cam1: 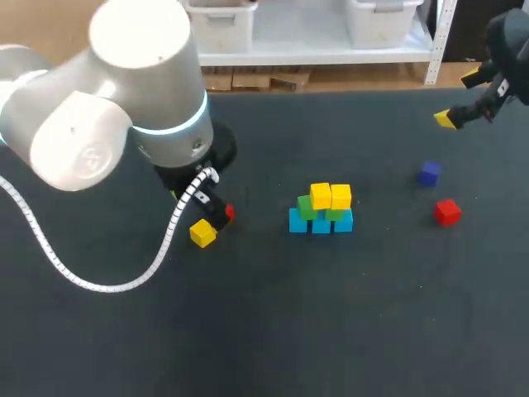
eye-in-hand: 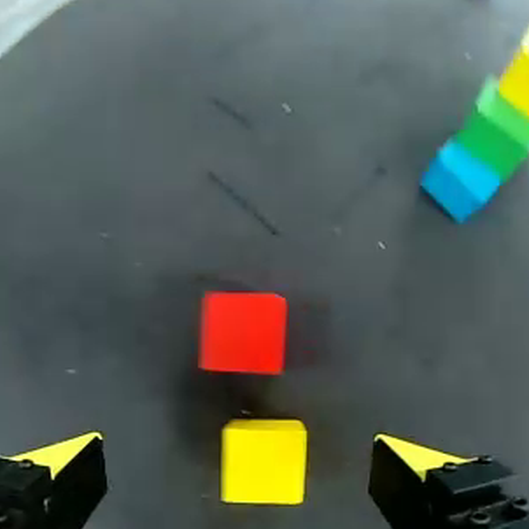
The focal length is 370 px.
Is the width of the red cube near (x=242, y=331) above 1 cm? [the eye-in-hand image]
yes

